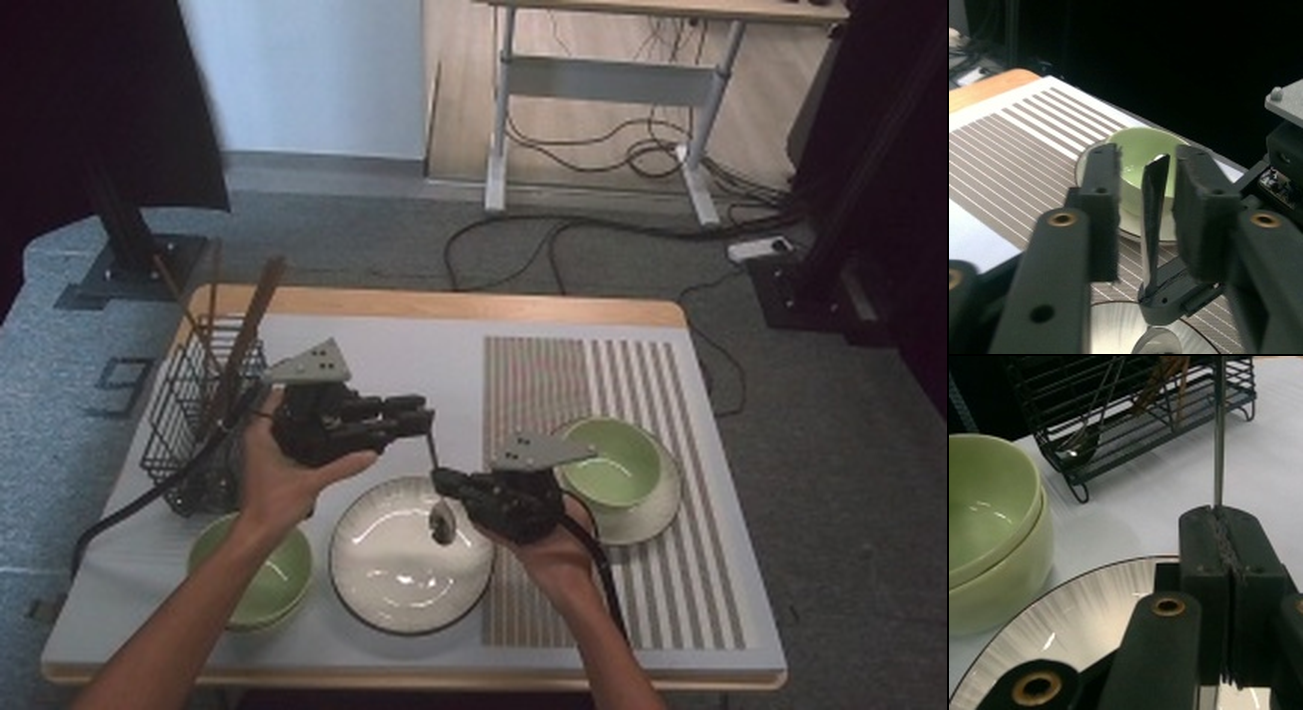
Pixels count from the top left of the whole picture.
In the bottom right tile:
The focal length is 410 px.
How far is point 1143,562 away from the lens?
0.782ft

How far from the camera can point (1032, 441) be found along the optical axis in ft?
1.555

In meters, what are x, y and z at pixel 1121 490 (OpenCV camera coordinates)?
(-0.003, -0.038, 0.365)

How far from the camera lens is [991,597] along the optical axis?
0.239 m

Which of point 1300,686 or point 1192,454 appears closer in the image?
point 1300,686

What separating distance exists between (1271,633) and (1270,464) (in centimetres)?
29.8

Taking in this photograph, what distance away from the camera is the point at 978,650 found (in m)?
0.270

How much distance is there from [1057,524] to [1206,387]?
0.738 feet

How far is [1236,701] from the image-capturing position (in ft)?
0.635

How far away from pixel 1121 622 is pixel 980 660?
0.074m

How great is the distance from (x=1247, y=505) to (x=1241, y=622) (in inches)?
9.74

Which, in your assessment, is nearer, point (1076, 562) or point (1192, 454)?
point (1076, 562)

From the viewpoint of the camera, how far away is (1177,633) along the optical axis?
6.4 centimetres

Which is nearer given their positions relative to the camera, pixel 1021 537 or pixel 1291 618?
pixel 1291 618

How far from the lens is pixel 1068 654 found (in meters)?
0.235

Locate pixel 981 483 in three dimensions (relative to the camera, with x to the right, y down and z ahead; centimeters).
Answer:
(-10.1, -3.6, 30.5)

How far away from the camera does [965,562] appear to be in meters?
0.300
